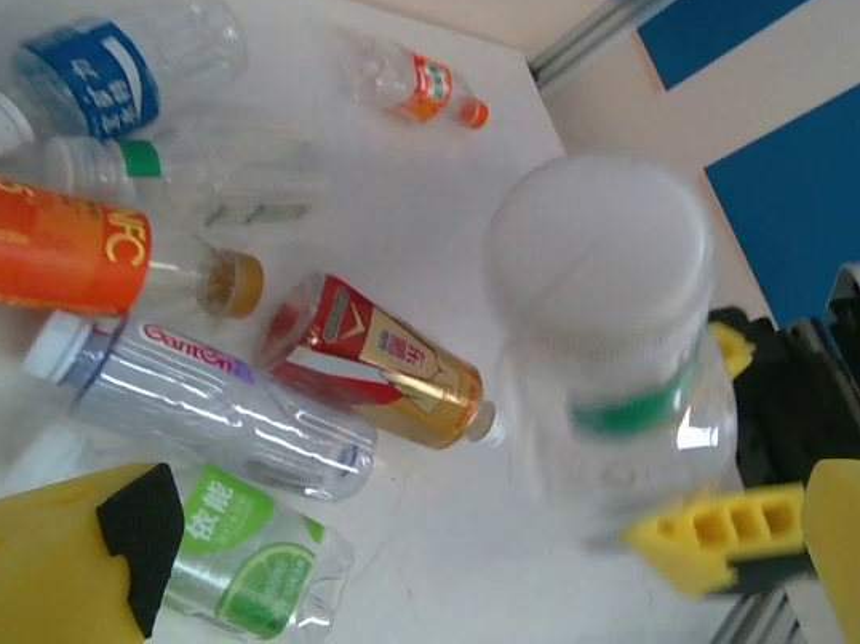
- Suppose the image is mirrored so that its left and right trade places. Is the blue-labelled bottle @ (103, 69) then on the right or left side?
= right
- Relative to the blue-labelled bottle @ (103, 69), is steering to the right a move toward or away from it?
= away from
